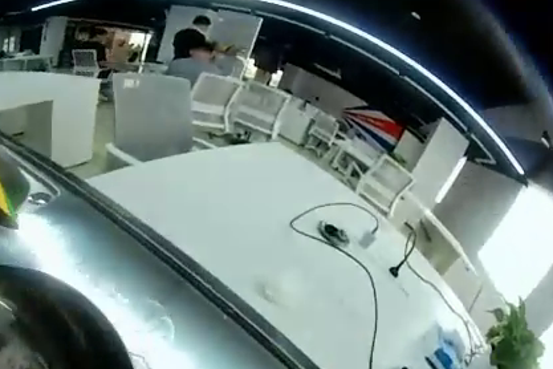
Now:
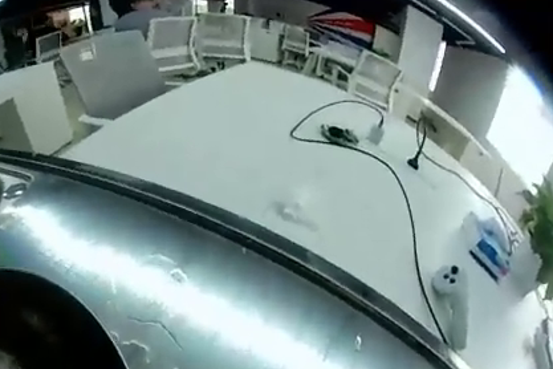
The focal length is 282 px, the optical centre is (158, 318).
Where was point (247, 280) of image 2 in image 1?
[222, 342]
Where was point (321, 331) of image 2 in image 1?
out of view
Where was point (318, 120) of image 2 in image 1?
[319, 216]
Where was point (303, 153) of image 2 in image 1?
[295, 244]
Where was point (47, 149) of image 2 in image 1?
[65, 161]
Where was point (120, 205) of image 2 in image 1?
[131, 246]
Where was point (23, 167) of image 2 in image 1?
[50, 178]
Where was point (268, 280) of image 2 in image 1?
[239, 347]
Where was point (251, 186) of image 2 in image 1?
[243, 262]
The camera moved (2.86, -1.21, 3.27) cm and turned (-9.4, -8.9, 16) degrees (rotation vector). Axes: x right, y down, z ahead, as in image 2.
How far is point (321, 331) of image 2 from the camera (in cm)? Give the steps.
In image 1: out of view, so can't triangulate
Estimated depth ~ 20.5 cm
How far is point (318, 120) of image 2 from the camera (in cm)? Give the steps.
In image 1: (319, 216)
Lens distortion: too large to triangulate
Estimated depth ~ 47.9 cm
